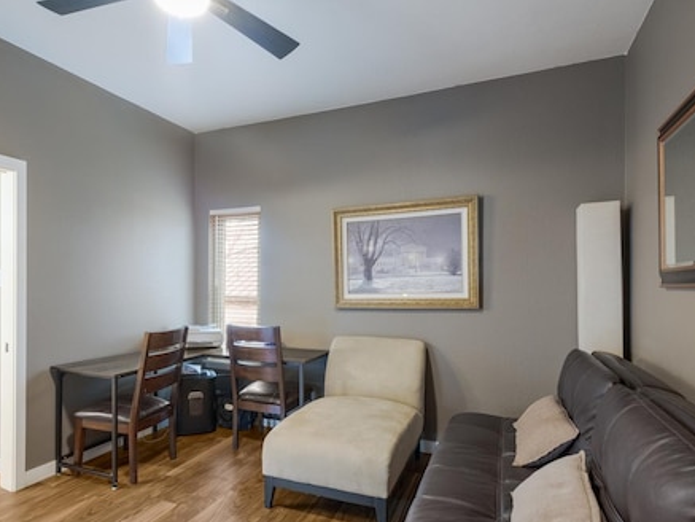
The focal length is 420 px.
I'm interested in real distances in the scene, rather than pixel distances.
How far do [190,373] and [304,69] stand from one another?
8.37 feet

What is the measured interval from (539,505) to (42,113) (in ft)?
11.1

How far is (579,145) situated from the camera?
3020mm

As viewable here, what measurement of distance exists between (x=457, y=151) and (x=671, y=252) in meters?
1.61

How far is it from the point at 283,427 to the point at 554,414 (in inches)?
54.7

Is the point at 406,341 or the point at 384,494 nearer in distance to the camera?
the point at 384,494

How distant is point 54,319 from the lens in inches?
103

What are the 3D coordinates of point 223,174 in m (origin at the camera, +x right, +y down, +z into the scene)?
(-1.20, -0.82, 3.94)

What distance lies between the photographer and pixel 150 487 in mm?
2410

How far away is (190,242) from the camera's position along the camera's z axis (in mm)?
3951

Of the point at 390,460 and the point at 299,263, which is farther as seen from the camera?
the point at 299,263

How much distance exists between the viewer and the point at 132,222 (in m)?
3.31

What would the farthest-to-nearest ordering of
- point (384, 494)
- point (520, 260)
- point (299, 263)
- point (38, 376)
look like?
1. point (299, 263)
2. point (520, 260)
3. point (38, 376)
4. point (384, 494)

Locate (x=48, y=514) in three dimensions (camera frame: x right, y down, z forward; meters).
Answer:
(-1.66, 1.40, 2.06)

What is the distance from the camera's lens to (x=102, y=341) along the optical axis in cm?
297

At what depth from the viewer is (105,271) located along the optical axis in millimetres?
3042

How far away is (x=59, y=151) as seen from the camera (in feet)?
8.94

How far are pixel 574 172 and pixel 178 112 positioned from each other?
3075mm

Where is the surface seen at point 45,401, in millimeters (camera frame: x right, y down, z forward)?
(-2006, 931, 2513)

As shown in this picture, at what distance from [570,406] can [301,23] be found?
2458mm

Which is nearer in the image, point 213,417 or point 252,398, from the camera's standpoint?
point 252,398

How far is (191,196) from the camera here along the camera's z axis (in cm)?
400

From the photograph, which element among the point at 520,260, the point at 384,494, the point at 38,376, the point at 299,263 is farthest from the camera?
the point at 299,263
